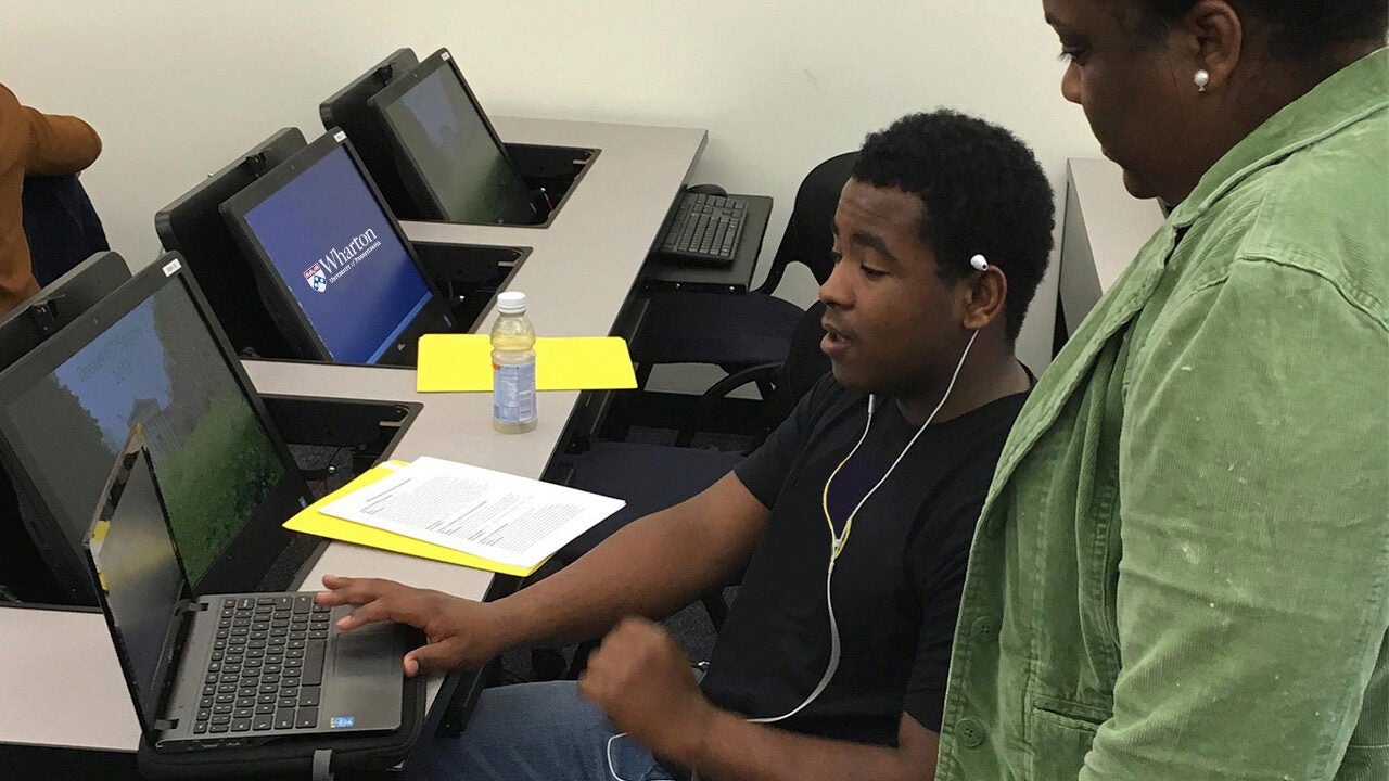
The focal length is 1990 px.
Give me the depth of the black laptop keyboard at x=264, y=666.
67.3 in

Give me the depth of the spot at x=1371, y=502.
45.4 in

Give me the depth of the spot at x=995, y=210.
69.5 in

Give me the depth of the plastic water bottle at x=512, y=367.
83.9 in

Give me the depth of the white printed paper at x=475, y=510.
78.4 in

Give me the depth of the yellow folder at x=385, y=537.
76.3 in

